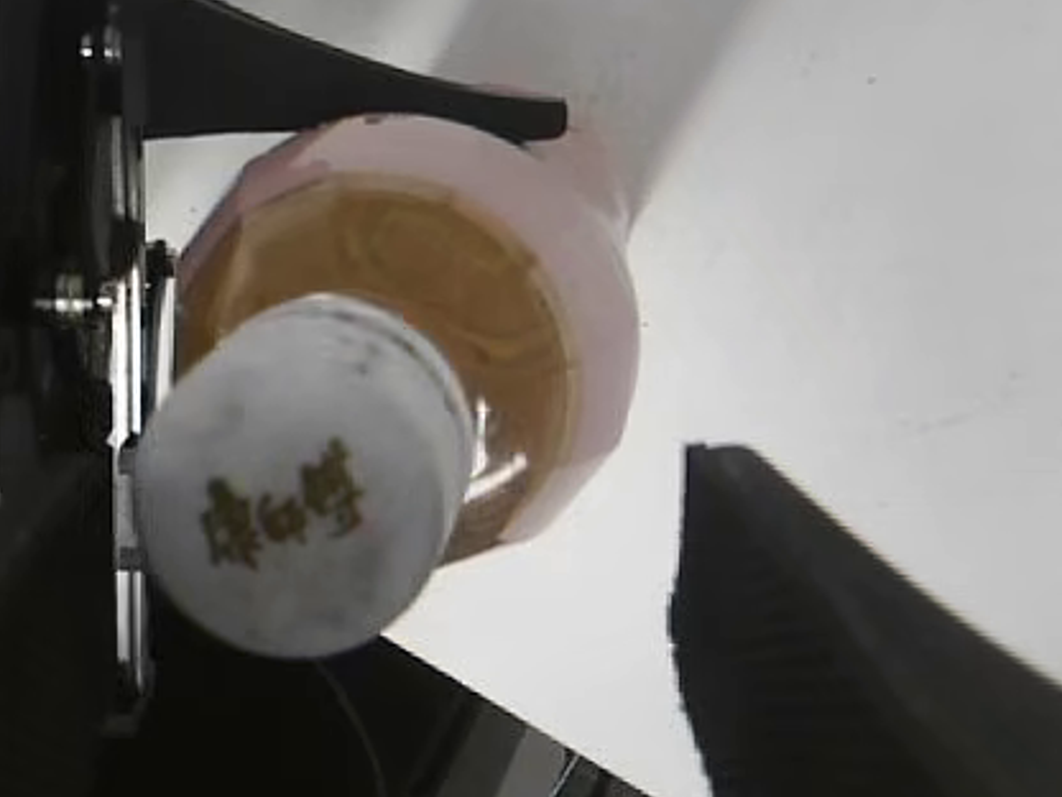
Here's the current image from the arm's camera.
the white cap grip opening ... 0.033 m
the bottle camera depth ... 0.146 m
